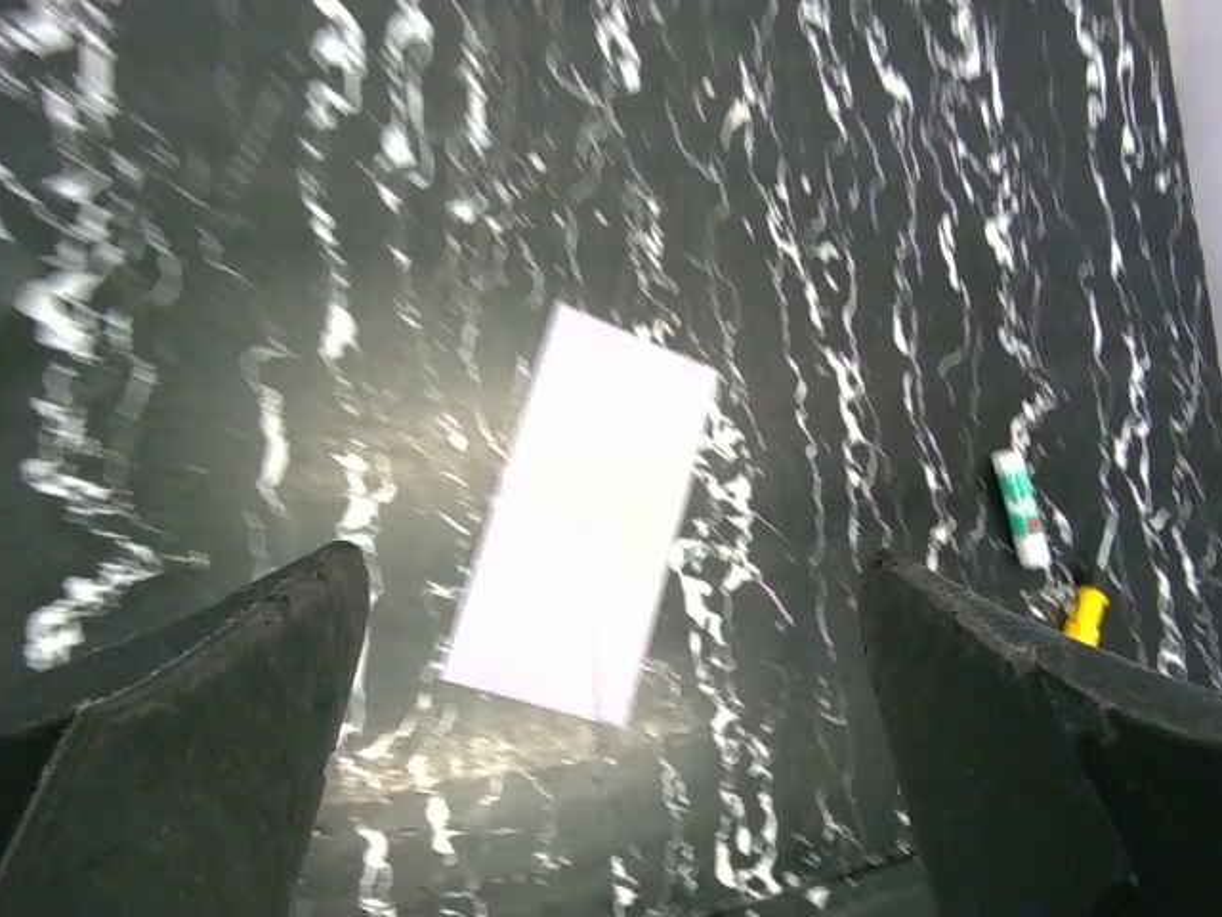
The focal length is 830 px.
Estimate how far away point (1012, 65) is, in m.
0.65
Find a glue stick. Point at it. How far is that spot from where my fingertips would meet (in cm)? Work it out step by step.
Where the fingertips would meet: pixel (609, 565), depth: about 14.9 cm
Glue stick: pixel (1005, 459), depth: about 58.6 cm
Forward = object depth - fingertip depth = 58.6 - 14.9 = 43.7 cm
Right of the fingertips: about 27.5 cm
Down from the fingertips: about -2.3 cm
Distance = sqrt(forward^2 + right^2 + down^2) = sqrt(43.7^2 + 27.5^2 + (-2.3)^2) = 51.7 cm
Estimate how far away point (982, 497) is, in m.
0.59
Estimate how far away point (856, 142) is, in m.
0.58
